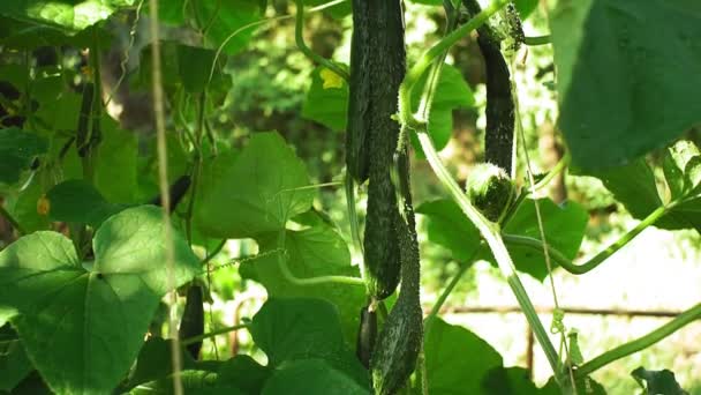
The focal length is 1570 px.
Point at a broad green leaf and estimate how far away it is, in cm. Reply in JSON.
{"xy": [519, 224], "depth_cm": 204.1}
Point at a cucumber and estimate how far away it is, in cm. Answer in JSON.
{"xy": [193, 319], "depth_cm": 190.0}
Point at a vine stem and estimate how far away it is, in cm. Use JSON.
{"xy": [496, 251], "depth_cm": 142.8}
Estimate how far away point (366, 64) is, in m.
1.569
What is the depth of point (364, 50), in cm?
156.6
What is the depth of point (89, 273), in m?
1.500
